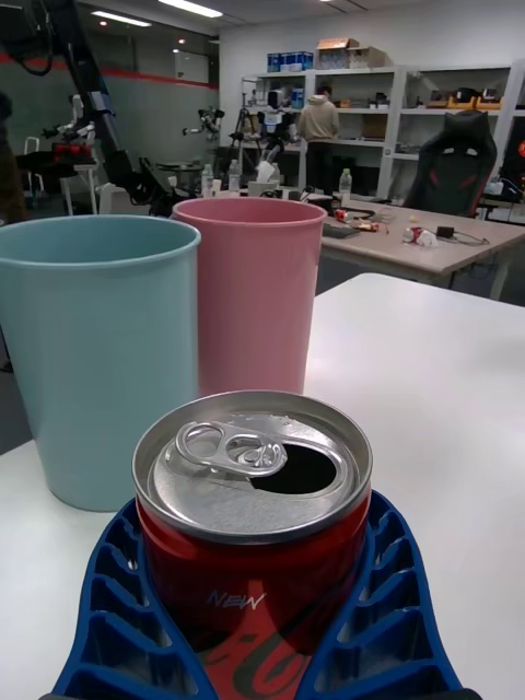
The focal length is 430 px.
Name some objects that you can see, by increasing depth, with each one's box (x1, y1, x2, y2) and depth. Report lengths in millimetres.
1. light blue plastic cup: [0, 215, 200, 511]; 283 mm
2. pink plastic cup: [173, 198, 326, 396]; 405 mm
3. clear plastic bottle: [339, 168, 352, 208]; 2382 mm
4. clear plastic bottle: [201, 164, 213, 198]; 2384 mm
5. clear plastic bottle: [229, 160, 241, 194]; 2791 mm
6. black gaming chair: [404, 110, 497, 217]; 2879 mm
7. white metal shelf: [401, 107, 500, 117]; 5942 mm
8. white metal shelf: [314, 66, 396, 77]; 5991 mm
9. cardboard box: [347, 46, 388, 69]; 6125 mm
10. white metal shelf: [337, 107, 389, 115]; 6261 mm
11. white metal shelf: [392, 152, 419, 162]; 6286 mm
12. cardboard box: [317, 37, 359, 70]; 6310 mm
13. cardboard box: [362, 114, 388, 140]; 6474 mm
14. white metal shelf: [334, 139, 385, 148]; 6498 mm
15. blue box: [292, 88, 304, 109]; 6808 mm
16. blue box: [267, 54, 282, 72]; 6859 mm

